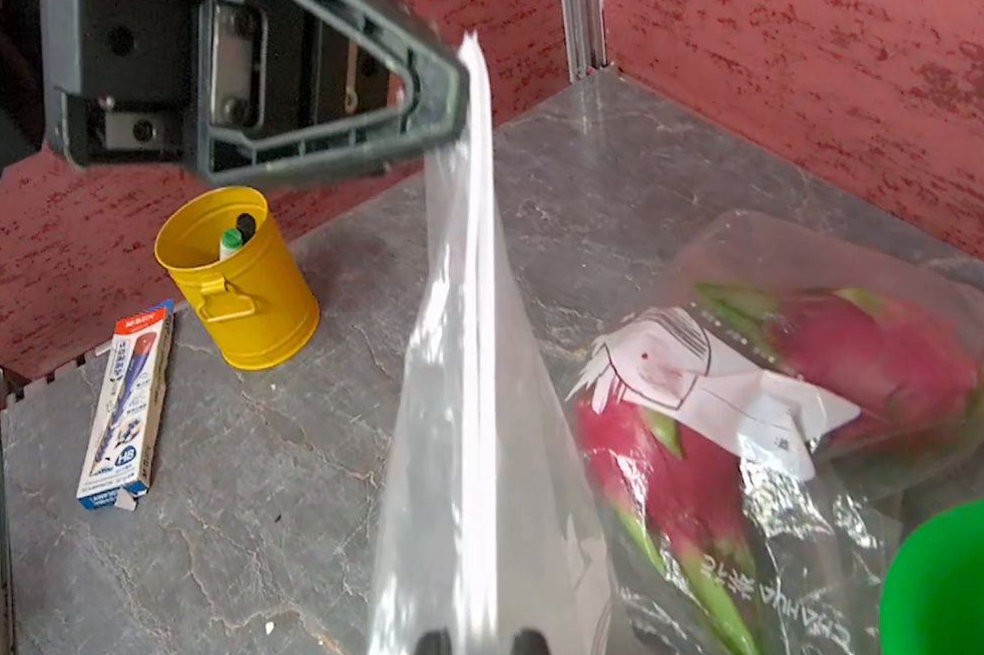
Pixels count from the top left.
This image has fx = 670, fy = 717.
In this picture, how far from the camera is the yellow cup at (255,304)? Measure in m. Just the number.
0.535

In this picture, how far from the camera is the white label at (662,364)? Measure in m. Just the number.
0.389

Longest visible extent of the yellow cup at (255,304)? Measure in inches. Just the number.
5.8

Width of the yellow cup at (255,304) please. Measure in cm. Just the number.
8.4

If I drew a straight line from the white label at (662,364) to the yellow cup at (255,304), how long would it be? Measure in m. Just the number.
0.322

